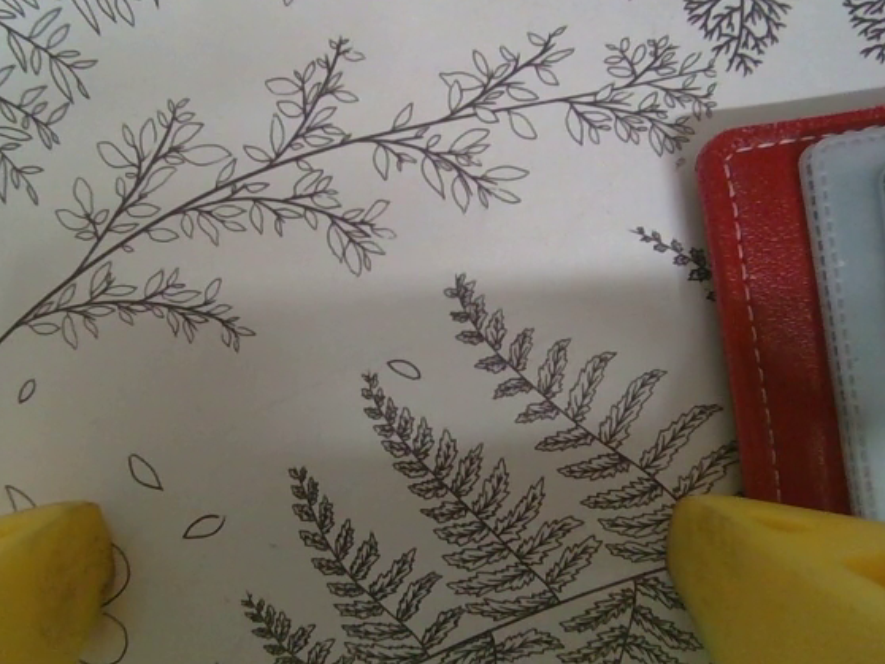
- horizontal and vertical fingertip correction for the red card holder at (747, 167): Right by 4.6 cm, up by 5.1 cm.
